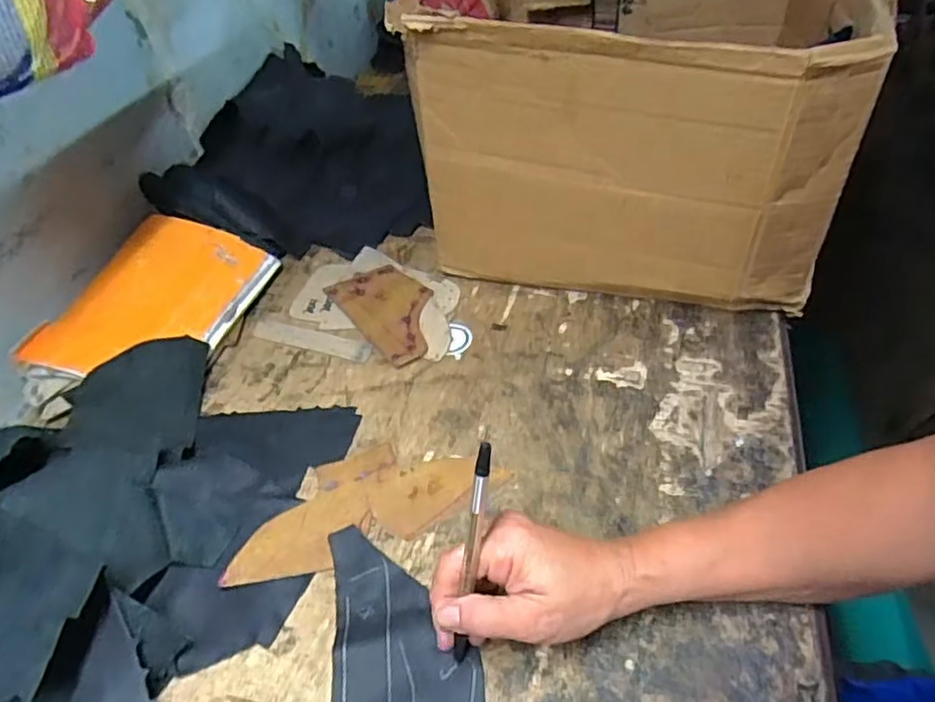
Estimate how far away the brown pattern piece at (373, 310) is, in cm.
59.1
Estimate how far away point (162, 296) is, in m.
0.571
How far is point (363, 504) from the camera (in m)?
0.441
